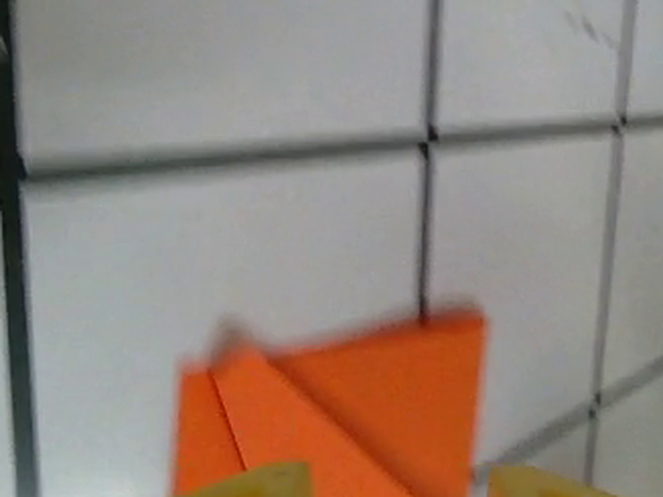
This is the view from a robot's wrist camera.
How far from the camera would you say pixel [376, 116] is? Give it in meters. about 0.178 m
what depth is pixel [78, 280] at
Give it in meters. about 0.136 m
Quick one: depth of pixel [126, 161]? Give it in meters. about 0.138 m
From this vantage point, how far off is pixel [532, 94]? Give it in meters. about 0.220 m
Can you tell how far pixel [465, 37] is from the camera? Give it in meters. about 0.194 m
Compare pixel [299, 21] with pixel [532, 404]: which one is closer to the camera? pixel [299, 21]
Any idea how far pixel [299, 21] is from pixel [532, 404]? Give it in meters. about 0.150 m
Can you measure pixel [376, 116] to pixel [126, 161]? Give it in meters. about 0.062 m
